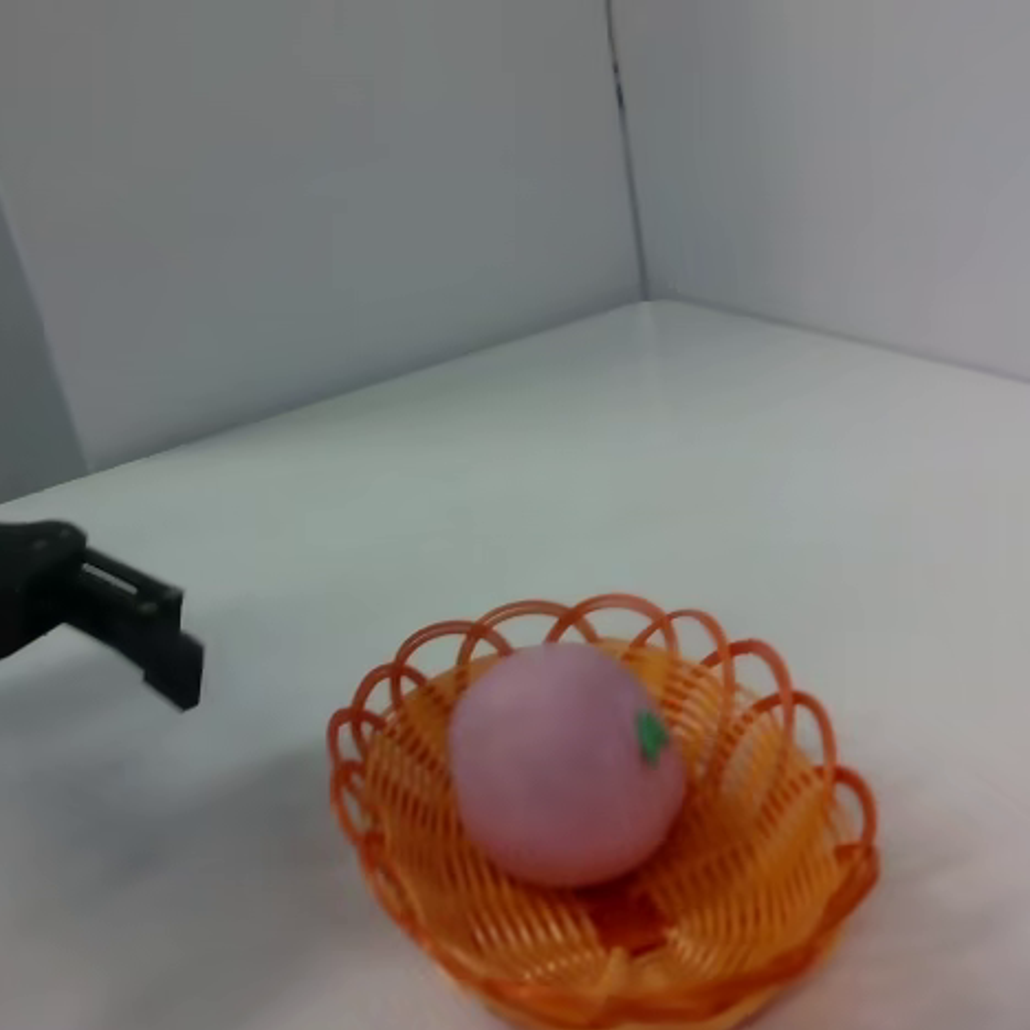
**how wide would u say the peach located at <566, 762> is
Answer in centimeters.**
Close to 5.8 cm.

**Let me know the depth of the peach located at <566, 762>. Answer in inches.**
Maybe 13.0 in.

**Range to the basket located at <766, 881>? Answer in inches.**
About 12.9 in from the camera.

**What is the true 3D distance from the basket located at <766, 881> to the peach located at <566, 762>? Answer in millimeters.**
Approximately 56 mm.

